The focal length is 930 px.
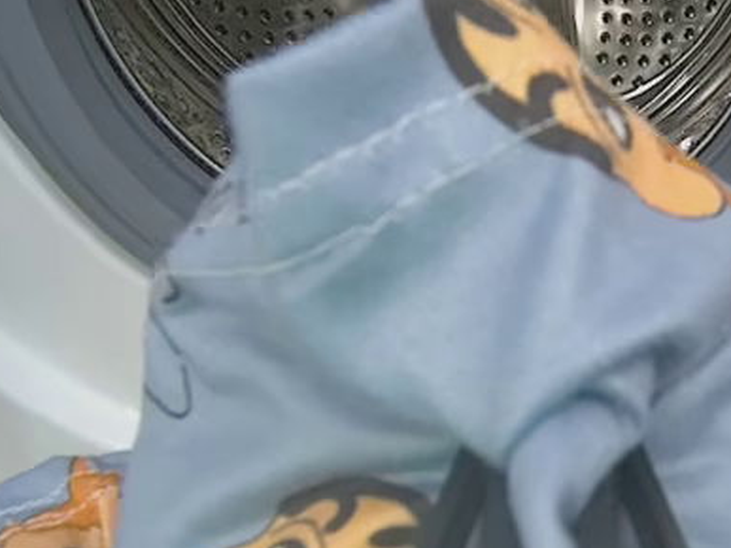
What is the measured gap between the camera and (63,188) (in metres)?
0.360

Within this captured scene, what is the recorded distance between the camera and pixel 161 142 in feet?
1.364

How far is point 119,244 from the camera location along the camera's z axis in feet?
1.226

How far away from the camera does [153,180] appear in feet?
1.224

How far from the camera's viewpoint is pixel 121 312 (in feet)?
1.280
